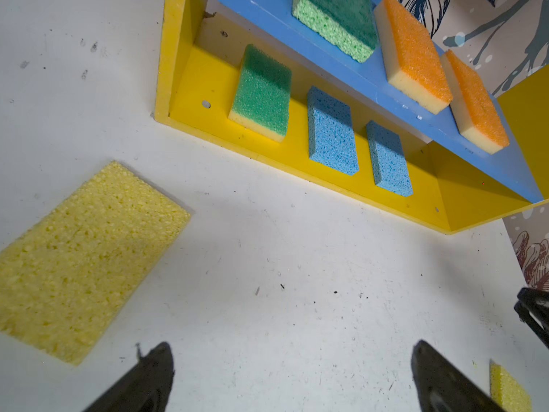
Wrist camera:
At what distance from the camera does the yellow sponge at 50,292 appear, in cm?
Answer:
I'd estimate 15.6 centimetres.
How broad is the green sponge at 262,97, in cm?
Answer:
6.9 centimetres wide.
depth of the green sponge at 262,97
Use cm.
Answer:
About 29.9 centimetres from the camera.
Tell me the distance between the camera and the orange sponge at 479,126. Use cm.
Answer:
Its depth is about 26.3 centimetres.
